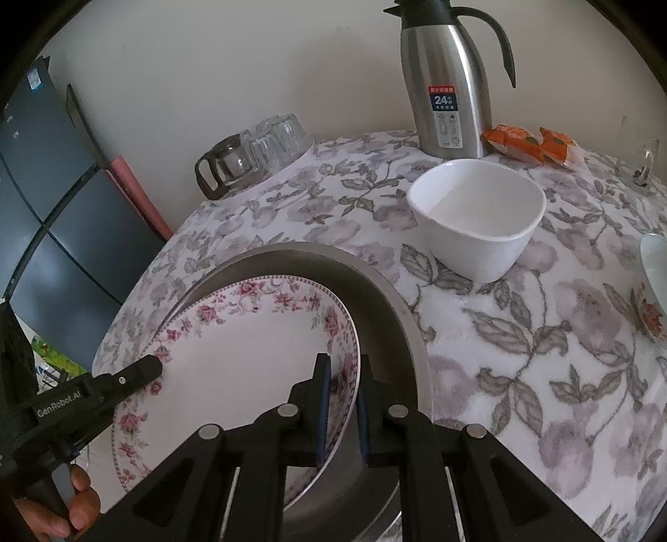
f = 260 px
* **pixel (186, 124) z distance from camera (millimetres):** 617
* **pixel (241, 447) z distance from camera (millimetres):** 67
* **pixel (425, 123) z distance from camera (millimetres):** 302
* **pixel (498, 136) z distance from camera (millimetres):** 264
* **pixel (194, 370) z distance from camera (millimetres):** 180
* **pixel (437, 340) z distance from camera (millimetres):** 177
